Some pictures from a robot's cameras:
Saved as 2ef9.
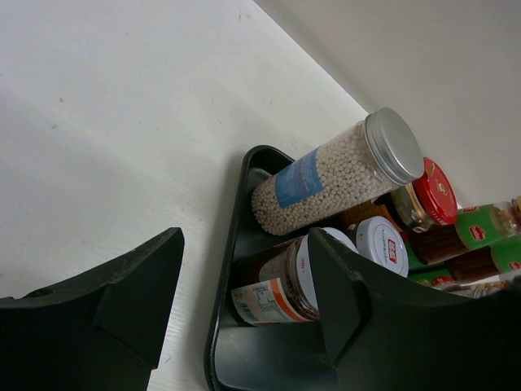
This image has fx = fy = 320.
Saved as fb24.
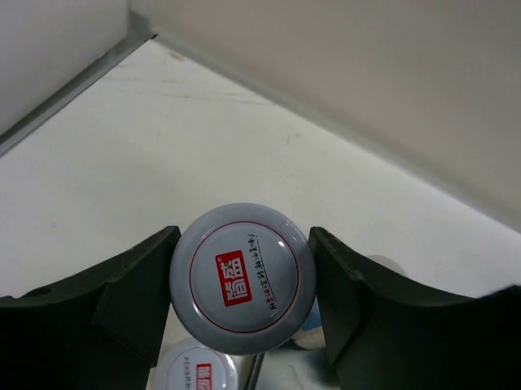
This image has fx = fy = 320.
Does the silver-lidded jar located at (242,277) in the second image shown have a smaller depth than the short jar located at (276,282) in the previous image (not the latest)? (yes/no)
yes
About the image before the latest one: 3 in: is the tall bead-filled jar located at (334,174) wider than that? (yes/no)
no
